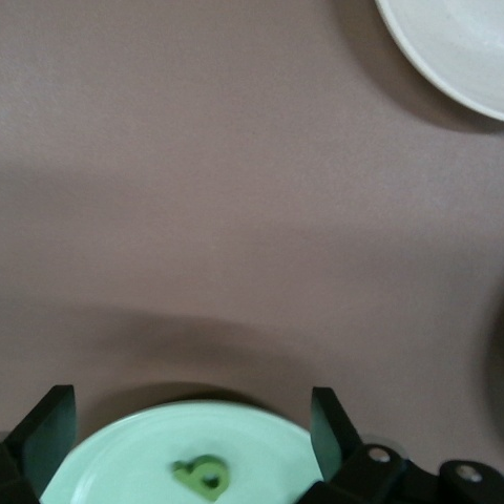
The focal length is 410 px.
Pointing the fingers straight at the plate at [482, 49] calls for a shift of 14.4 cm to the right and 16.3 cm up.
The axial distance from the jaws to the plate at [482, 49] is 5.5 cm.
